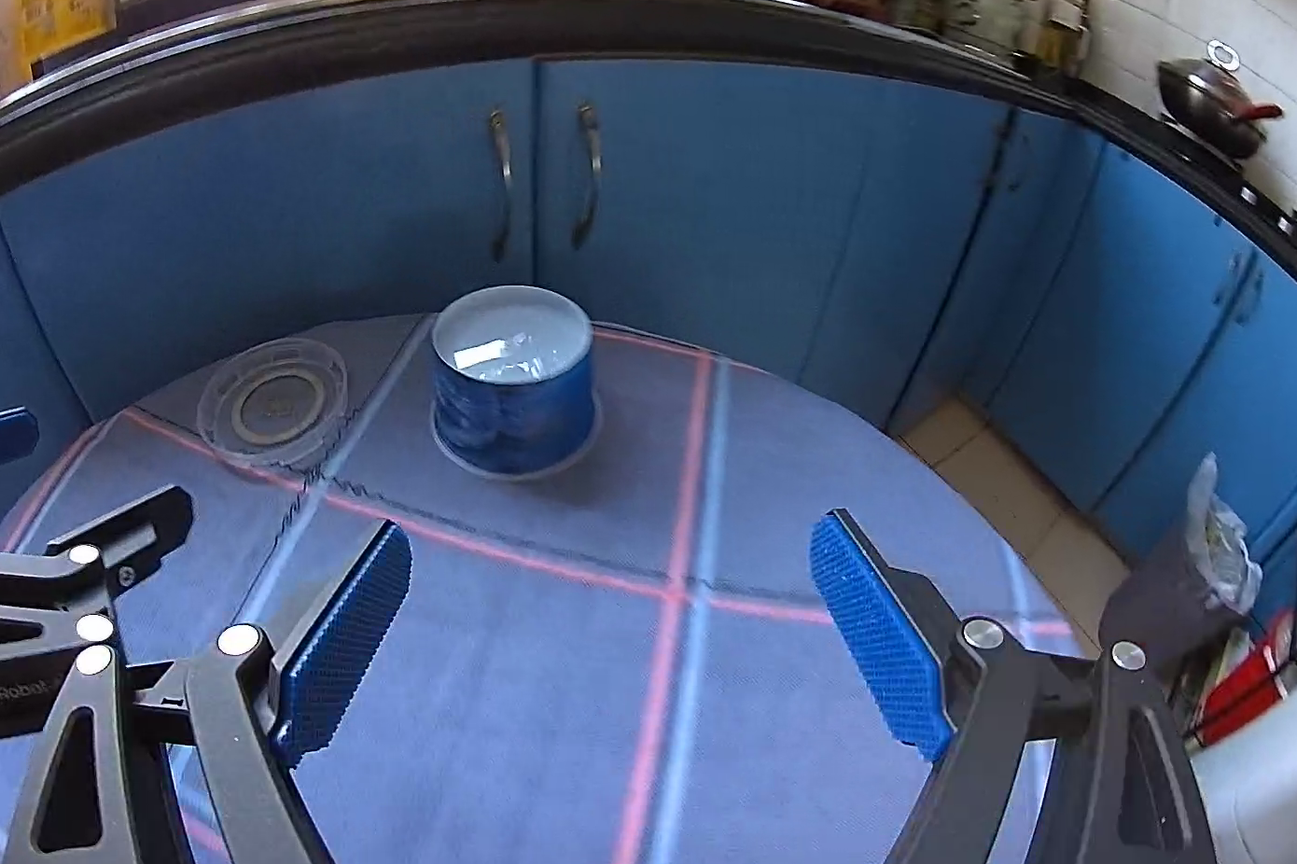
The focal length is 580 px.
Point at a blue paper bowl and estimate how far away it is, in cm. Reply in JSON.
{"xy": [513, 408], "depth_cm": 23.3}
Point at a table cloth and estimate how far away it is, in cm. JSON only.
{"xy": [611, 711], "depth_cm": 17.6}
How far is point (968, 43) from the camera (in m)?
0.94
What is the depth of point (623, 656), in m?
0.19
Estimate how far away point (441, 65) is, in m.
0.30
